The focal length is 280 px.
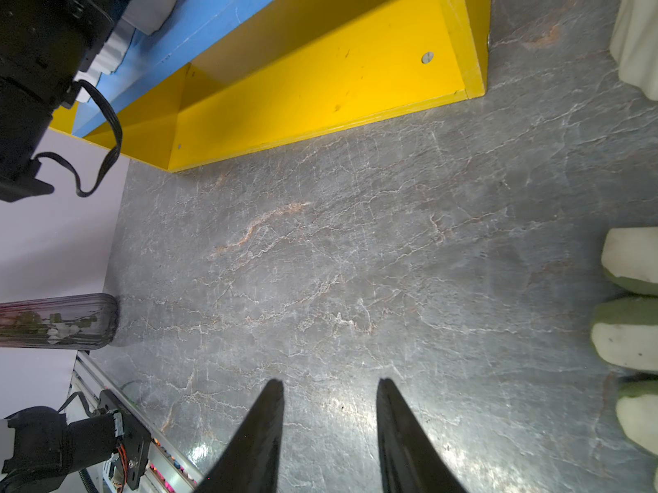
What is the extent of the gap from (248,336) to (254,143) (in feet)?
0.73

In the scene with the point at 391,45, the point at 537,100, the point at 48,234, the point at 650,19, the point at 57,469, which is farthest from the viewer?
the point at 48,234

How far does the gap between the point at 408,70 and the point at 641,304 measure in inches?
8.29

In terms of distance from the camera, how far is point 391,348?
0.715ft

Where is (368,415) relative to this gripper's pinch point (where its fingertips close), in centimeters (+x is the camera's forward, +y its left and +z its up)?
(12.5, -3.1, -7.6)

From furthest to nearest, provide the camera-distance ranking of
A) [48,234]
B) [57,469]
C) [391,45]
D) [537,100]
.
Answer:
[48,234] > [57,469] > [391,45] > [537,100]

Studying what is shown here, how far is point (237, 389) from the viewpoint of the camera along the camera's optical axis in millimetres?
313

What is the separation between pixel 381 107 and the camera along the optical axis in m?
0.24

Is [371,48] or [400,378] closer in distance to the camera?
[400,378]

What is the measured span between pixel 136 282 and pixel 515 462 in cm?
58.9

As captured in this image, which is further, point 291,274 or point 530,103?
point 291,274

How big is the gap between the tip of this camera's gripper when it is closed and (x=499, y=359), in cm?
13.6

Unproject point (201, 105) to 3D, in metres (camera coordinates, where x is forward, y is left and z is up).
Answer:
(0.445, 0.208, 0.215)

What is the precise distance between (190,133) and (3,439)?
43.9cm

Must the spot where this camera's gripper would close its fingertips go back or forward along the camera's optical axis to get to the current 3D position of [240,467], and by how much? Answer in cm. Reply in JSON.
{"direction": "back", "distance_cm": 3.5}

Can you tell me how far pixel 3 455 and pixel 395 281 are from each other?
0.48 m

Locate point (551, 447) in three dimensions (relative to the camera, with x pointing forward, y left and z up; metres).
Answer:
(0.158, -0.124, -0.105)

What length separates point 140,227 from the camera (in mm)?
550

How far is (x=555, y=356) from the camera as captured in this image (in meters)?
0.16

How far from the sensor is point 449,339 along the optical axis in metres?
0.20

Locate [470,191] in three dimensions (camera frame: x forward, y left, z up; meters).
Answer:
(0.201, -0.102, 0.037)

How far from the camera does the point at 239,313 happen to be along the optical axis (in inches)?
12.98

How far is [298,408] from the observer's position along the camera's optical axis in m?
0.26

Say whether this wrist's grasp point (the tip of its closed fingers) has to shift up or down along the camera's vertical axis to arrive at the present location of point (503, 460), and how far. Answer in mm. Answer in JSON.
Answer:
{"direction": "down", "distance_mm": 71}

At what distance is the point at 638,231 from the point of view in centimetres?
14.5

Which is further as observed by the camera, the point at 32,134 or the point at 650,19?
the point at 32,134

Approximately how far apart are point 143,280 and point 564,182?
23.27 inches
